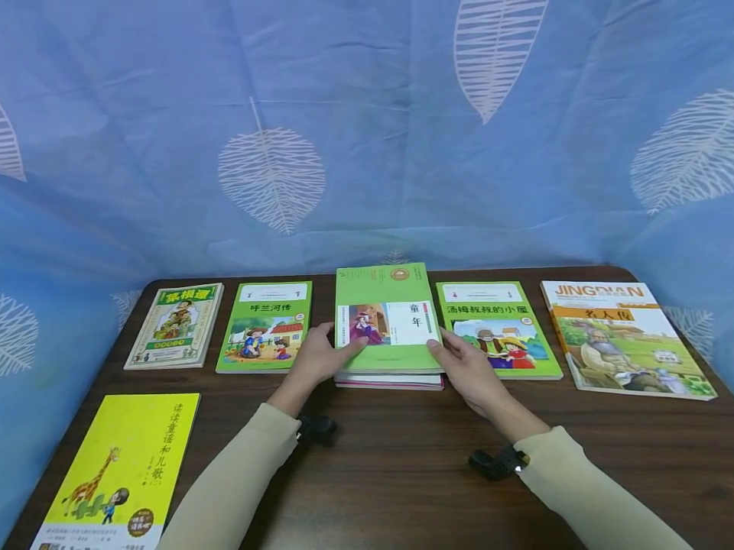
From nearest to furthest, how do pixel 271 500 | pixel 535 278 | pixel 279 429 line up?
1. pixel 279 429
2. pixel 271 500
3. pixel 535 278

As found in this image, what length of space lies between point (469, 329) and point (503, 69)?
425 mm

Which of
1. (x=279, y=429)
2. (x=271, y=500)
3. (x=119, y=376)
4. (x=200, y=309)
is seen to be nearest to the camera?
(x=279, y=429)

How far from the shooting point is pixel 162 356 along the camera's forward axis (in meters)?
0.601

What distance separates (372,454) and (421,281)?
32.3cm

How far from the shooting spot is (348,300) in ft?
2.131

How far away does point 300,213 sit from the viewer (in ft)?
2.040

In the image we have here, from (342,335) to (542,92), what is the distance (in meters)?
0.457

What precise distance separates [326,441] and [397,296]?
282 mm

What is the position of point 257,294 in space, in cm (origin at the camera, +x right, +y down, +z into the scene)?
(-22.1, 4.3, 71.4)

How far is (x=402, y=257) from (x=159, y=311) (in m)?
0.501

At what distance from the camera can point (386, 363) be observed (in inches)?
22.29

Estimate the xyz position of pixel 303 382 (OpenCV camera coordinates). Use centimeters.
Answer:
(-8.4, 15.7, 47.0)

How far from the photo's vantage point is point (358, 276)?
69.4 cm

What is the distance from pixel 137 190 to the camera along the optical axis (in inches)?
19.58

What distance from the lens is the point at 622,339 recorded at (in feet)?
2.127

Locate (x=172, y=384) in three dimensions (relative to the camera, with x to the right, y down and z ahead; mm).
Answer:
(-329, 206, 577)

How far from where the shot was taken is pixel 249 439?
0.410 metres

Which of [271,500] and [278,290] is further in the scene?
[278,290]

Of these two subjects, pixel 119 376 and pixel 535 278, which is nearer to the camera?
pixel 119 376

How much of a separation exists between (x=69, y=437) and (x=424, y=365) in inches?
22.03

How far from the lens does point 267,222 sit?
2.047 ft
